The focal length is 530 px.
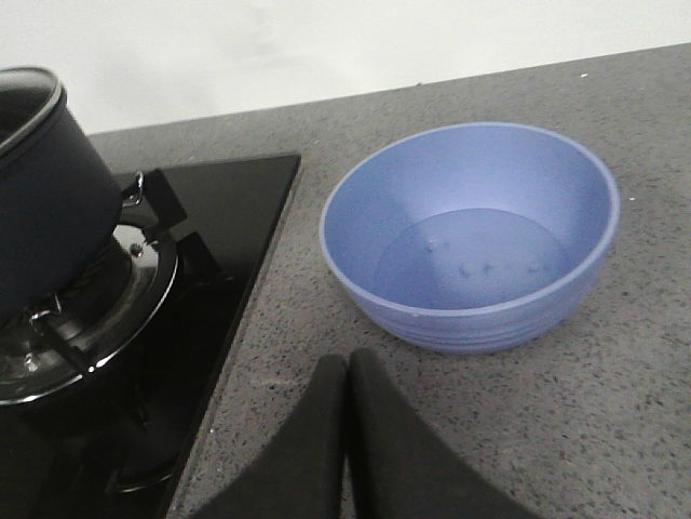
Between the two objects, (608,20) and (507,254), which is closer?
(507,254)

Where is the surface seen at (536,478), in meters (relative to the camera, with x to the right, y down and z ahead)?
(0.083, 0.102, 0.237)

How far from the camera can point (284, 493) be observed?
6.5cm

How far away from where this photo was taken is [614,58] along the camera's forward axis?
18.56 inches

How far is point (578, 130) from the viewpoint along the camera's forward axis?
411mm

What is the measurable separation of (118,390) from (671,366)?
308 millimetres

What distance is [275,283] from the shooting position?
14.62 inches

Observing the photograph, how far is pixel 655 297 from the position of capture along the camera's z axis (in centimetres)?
28.9

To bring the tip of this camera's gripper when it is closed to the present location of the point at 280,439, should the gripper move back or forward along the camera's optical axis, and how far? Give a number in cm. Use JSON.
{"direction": "back", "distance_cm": 3.8}

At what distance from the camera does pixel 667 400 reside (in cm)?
24.8

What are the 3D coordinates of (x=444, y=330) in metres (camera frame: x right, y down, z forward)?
(0.041, 0.036, 0.232)

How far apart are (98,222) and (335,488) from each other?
0.313 metres

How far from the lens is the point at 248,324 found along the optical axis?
34.9 centimetres

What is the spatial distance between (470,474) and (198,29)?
54.2 centimetres

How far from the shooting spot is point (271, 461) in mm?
73

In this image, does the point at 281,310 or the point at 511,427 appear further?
the point at 281,310

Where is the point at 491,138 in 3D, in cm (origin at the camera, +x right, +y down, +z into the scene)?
(8.3, -6.4, 30.9)

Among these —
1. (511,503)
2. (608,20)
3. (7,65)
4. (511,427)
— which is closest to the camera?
(511,503)

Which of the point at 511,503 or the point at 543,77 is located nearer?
the point at 511,503

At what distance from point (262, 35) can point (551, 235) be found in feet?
1.166

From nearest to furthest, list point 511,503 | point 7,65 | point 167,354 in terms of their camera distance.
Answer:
point 511,503, point 167,354, point 7,65

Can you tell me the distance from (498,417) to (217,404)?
0.515 feet

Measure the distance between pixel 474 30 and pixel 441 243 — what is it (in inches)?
9.89

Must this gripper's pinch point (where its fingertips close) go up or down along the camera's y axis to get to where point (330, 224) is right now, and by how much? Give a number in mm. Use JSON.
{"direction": "up", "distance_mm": 45}

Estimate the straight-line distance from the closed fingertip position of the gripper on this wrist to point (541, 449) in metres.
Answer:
0.167

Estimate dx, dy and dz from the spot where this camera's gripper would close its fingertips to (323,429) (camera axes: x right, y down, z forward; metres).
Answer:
(-0.005, -0.004, -0.036)

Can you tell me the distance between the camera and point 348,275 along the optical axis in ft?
0.975
